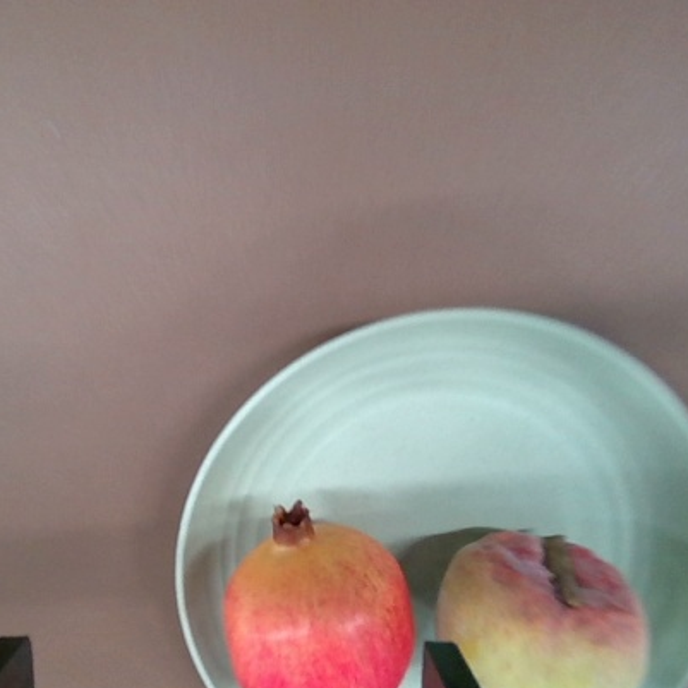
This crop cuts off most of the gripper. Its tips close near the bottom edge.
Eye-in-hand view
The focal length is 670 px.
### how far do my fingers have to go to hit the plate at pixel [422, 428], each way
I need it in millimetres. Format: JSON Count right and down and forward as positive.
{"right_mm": 75, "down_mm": -39, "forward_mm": 130}

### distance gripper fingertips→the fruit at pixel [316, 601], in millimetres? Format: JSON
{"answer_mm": 73}

